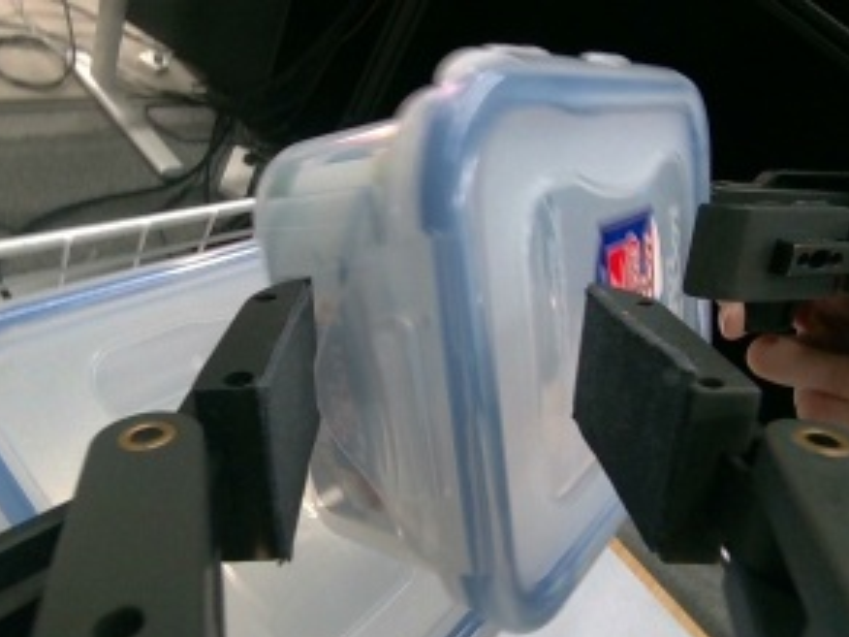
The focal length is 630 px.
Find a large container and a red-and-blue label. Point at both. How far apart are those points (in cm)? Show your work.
Large container: at (452, 213), depth ≈ 9.4 cm
Red-and-blue label: at (626, 269), depth ≈ 15.5 cm
Difference in the image plane ≈ 4.7 cm
Depth difference = 15.5 - 9.4 = 6.1 cm
Straight-line distance = sqrt(difference in the image plane^2 + depth difference^2) = sqrt(4.7^2 + 6.1^2) = 7.7 cm
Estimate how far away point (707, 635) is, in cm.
55.3
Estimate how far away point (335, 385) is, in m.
0.13
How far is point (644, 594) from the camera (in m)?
0.55
